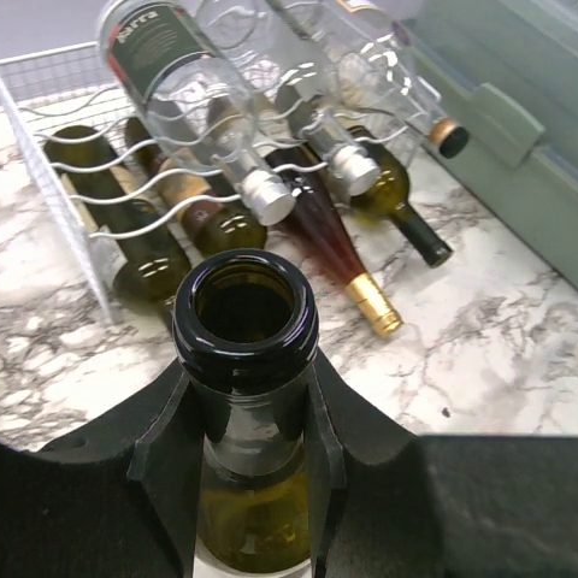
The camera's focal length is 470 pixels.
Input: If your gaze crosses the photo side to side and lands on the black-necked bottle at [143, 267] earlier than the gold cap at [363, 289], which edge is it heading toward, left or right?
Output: Right.
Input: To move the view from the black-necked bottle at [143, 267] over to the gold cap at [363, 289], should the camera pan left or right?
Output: Right.
